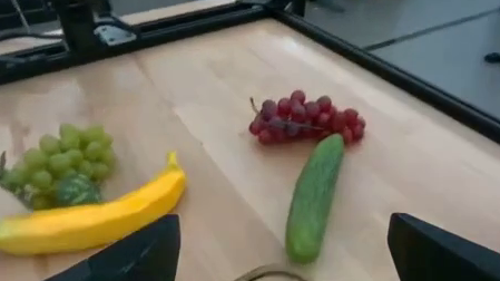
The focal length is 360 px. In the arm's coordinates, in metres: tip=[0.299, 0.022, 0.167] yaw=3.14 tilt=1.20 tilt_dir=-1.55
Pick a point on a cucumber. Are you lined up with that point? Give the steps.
Cucumber: at (312, 196)
Where the gripper would land, going straight down: below the picture
Offset right in the picture ≈ 0.038 m
Offset up in the picture ≈ 0.151 m
Picture right, in the arm's axes = (cos(yaw), sin(yaw)) = (cos(3.14), sin(3.14)) = (-1.000, 0.002)
Picture up, in the arm's axes = (-sin(yaw), cos(yaw)) = (-0.002, -1.000)
Move = offset right * picture right + offset up * picture up = 0.038 * (-1.000, 0.002) + 0.151 * (-0.002, -1.000) = (-0.038, -0.151) m
Goal = tip + move = (0.299, 0.022) + (-0.038, -0.151) = (0.261, -0.129) m
Length of the move = sqrt((-0.038)^2 + (-0.151)^2) = 0.156 m
Lined up (within 0.02 m)? 0.156 >= 0.02, so no
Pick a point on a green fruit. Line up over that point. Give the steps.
Green fruit: at (77, 191)
Where the gripper would land, going straight down: below the picture
Offset right in the picture ≈ -0.178 m
Offset up in the picture ≈ 0.163 m
Picture right, in the arm's axes = (cos(yaw), sin(yaw)) = (cos(3.14), sin(3.14)) = (-1.000, 0.002)
Picture up, in the arm's axes = (-sin(yaw), cos(yaw)) = (-0.002, -1.000)
Move = offset right * picture right + offset up * picture up = -0.178 * (-1.000, 0.002) + 0.163 * (-0.002, -1.000) = (0.178, -0.163) m
Goal = tip + move = (0.299, 0.022) + (0.178, -0.163) = (0.477, -0.141) m
Length of the move = sqrt(0.178^2 + (-0.163)^2) = 0.241 m
Lined up already (within 0.02 m)? 0.241 >= 0.02, so no
